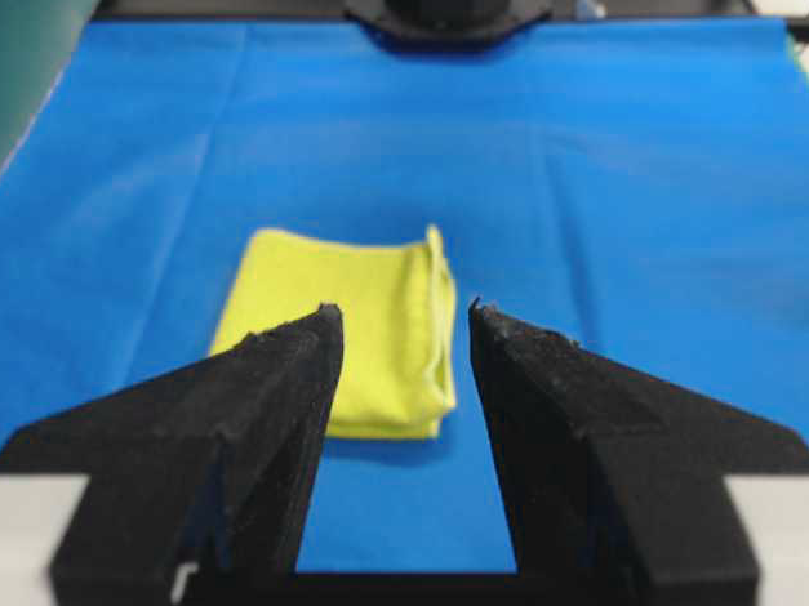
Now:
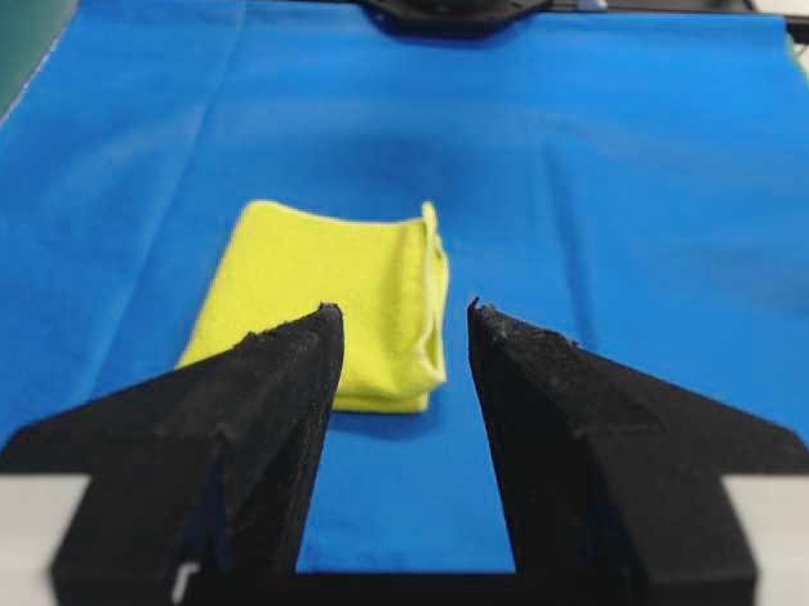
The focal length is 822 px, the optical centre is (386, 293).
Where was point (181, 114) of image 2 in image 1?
[185, 142]
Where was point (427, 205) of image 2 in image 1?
[432, 227]
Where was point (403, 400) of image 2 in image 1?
[413, 427]
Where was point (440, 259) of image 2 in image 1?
[447, 283]
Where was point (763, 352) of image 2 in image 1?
[771, 364]
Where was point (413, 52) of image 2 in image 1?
[413, 69]
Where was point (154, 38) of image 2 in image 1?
[156, 66]
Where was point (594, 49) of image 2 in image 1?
[593, 59]
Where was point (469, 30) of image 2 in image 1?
[468, 45]
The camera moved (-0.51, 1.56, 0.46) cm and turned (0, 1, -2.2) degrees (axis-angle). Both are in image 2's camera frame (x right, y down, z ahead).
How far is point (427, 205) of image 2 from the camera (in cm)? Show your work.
Same point in image 1: (432, 227)
Lens distortion: small
Without the rotation = (432, 227) rotated by (0, -1, 2.2) degrees = (420, 229)
Parallax in y = 229 - 205 = 24 px
Pixels from centre = 229 - 293 = -64 px
Depth = (focal length * move down - pixels from centre * move ahead) / parallax = (822 * 1.56 - (-64) * 0.46) / 24 = (1282.32 - (-29.44)) / 24 = 1311.76 / 24 = 54.7 cm
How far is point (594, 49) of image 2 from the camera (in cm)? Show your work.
Same point in image 1: (593, 59)
Lens distortion: small
Without the rotation = (593, 59) rotated by (0, -1, 2.2) degrees = (587, 68)
Parallax in y = 68 - 49 = 19 px
Pixels from centre = 68 - 293 = -225 px
Depth = (focal length * move down - pixels from centre * move ahead) / parallax = (822 * 1.56 - (-225) * 0.46) / 19 = (1282.32 - (-103.5)) / 19 = 1385.82 / 19 = 72.9 cm
